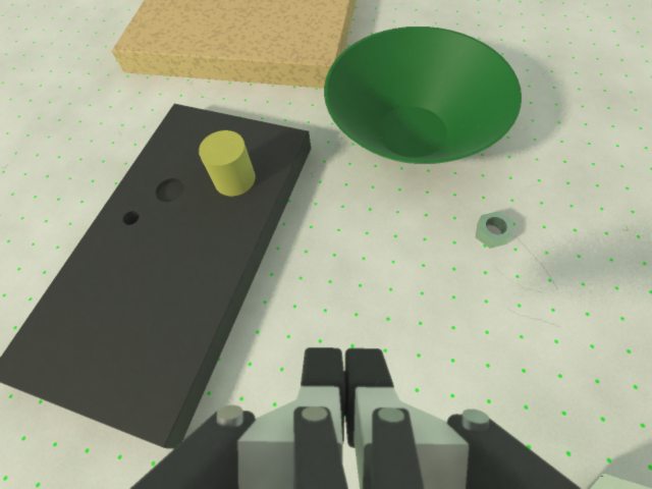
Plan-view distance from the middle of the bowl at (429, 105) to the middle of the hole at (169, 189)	15 cm
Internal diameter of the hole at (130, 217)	1 cm
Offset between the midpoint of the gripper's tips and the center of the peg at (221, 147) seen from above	13 cm
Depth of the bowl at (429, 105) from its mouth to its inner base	3 cm
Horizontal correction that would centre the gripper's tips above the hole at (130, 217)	15 cm
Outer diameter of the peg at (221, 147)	2 cm
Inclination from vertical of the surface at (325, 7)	90°
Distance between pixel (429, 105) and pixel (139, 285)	20 cm
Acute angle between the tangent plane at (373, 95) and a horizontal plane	46°
